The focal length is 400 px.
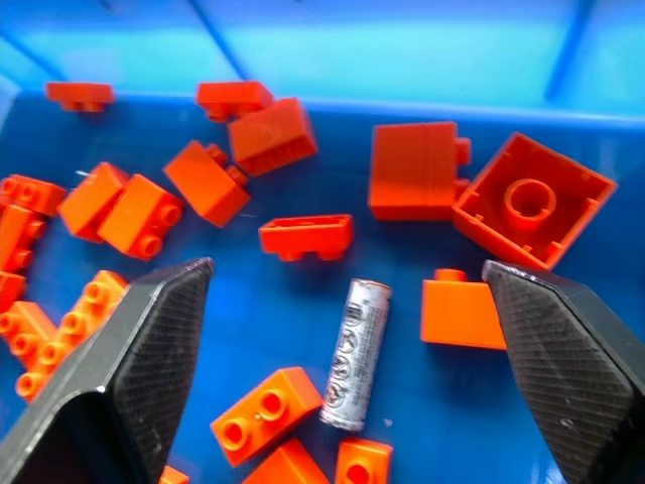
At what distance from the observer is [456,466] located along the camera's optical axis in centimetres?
12.4

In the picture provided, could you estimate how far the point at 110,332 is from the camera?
0.064 meters

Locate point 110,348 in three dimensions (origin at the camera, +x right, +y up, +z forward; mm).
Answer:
(-32, -17, 61)

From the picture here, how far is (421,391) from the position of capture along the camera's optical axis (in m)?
0.132

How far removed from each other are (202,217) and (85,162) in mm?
83

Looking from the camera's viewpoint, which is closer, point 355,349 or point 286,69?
point 355,349

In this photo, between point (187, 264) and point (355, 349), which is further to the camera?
point (355, 349)

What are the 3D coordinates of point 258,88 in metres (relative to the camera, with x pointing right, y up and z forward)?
(-0.025, 0.062, 0.164)

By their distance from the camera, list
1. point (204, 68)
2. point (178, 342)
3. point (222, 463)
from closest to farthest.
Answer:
point (178, 342)
point (222, 463)
point (204, 68)

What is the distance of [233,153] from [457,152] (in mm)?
85

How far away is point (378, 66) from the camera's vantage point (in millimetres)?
144

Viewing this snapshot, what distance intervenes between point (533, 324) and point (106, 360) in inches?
3.06

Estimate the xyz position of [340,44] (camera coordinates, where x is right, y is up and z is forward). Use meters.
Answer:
(0.007, 0.068, 0.139)

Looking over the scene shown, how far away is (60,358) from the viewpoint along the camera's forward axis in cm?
16.3

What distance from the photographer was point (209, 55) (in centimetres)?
16.1

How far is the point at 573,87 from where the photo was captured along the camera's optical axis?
132 millimetres

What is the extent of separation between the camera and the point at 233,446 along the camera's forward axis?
12.9cm

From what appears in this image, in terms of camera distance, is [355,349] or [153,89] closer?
[355,349]

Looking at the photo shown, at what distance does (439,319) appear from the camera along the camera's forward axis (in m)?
0.121

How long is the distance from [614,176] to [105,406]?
152 mm

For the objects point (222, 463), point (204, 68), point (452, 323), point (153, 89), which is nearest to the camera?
point (452, 323)

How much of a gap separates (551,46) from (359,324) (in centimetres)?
10.3

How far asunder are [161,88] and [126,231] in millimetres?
73
